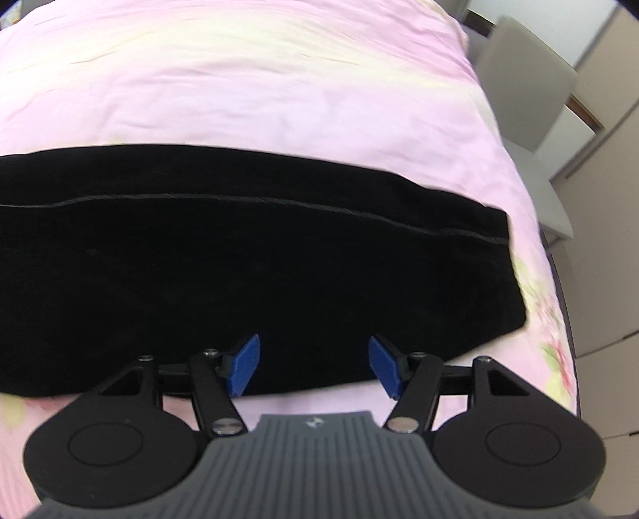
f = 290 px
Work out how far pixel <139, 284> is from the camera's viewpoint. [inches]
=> about 8.4 in
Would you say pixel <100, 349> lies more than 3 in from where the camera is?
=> yes
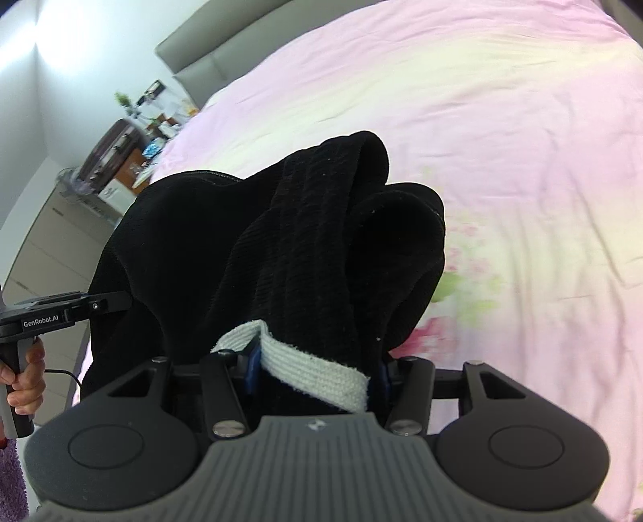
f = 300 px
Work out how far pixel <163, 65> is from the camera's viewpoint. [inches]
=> about 52.2 in
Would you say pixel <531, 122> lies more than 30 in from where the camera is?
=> no
